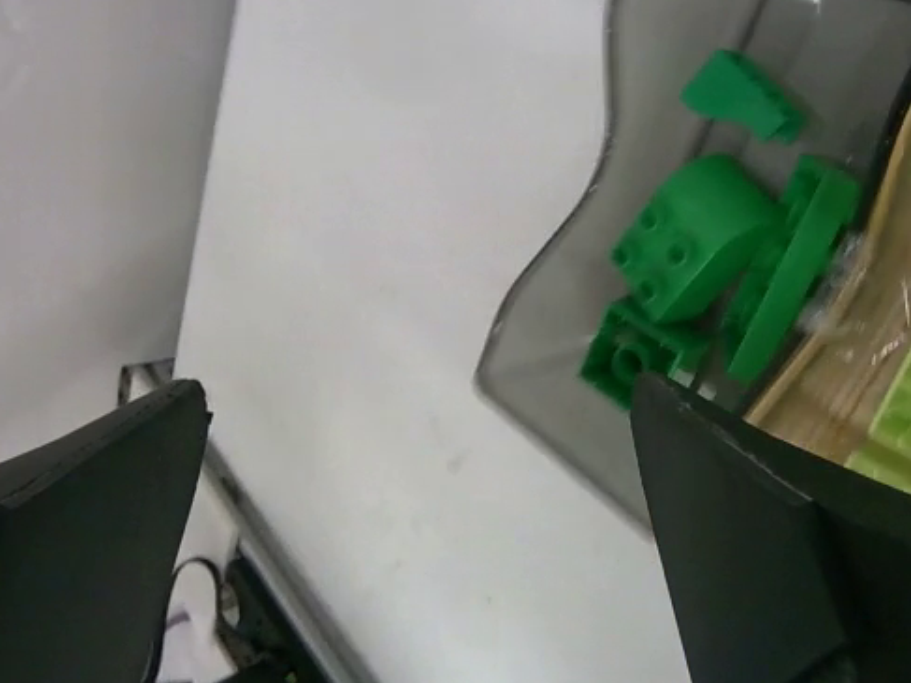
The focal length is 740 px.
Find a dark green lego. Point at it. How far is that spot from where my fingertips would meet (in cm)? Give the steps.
Where the fingertips would meet: pixel (417, 391), depth: about 14.9 cm
Dark green lego: pixel (728, 88), depth: about 22.0 cm
Forward = object depth - fingertip depth = 22.0 - 14.9 = 7.1 cm
Right of the fingertips: about 9.1 cm
Down from the fingertips: about -8.1 cm
Straight-line distance = sqrt(forward^2 + right^2 + down^2) = sqrt(7.1^2 + 9.1^2 + (-8.1)^2) = 14.1 cm
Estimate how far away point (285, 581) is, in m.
0.492
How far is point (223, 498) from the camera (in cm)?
54.0
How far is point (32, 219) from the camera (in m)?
0.533
